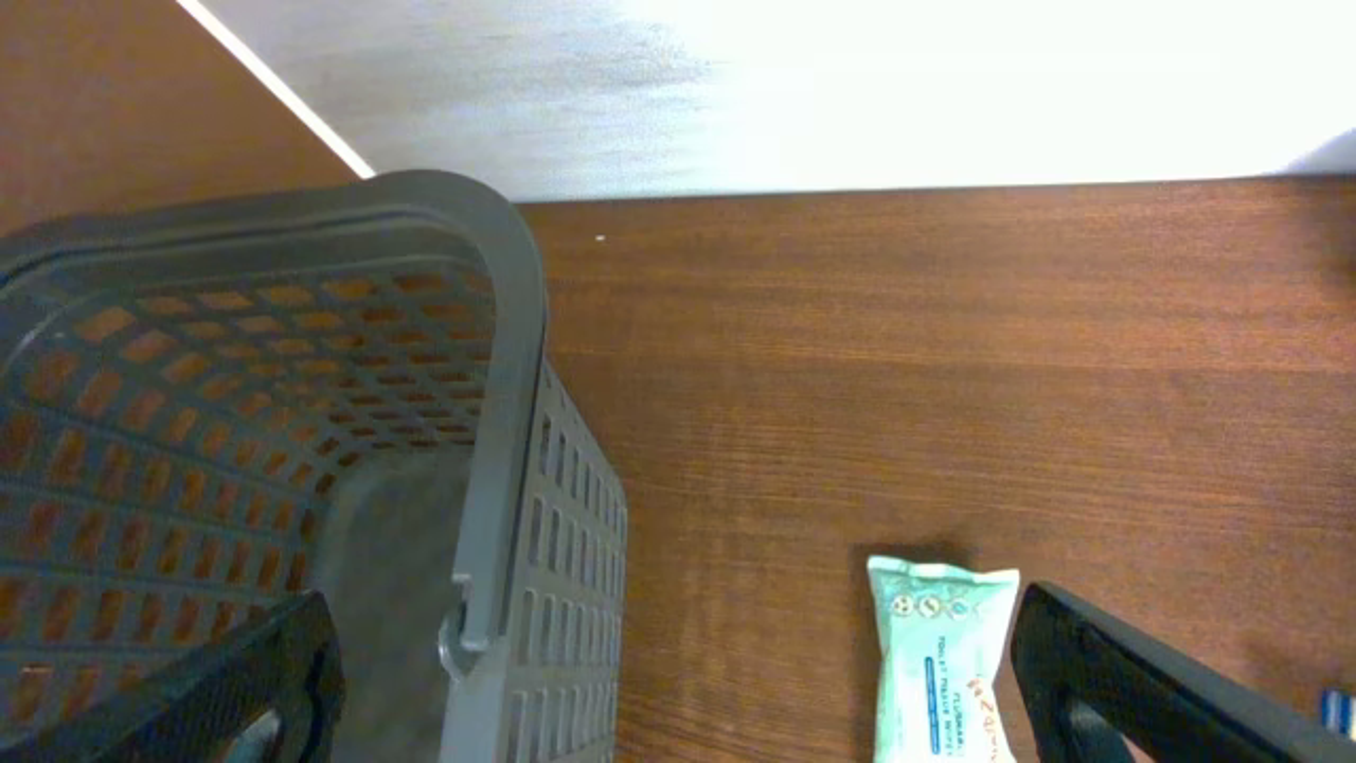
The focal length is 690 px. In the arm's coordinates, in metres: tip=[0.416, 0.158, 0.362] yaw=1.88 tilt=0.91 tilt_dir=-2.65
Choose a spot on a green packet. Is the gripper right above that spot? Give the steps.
Green packet: at (943, 605)
Going straight down, the gripper lands at: (818, 683)
Error right in the image ≈ 0.076 m
Error up in the image ≈ 0.041 m
Image right, in the arm's axes = (cos(yaw), sin(yaw)) = (cos(1.88), sin(1.88)) = (-0.304, 0.953)
Image up, in the arm's axes = (-sin(yaw), cos(yaw)) = (-0.953, -0.304)
Move = error right · image right + error up · image up = 0.076 · (-0.304, 0.953) + 0.041 · (-0.953, -0.304) = (-0.062, 0.060) m
Goal = tip + move = (0.416, 0.158) + (-0.062, 0.060) = (0.354, 0.218) m
Distance to move = √((-0.062)² + 0.060²) = 0.086 m
Lined up (within 0.02 m)? 0.086 ≥ 0.02, so no
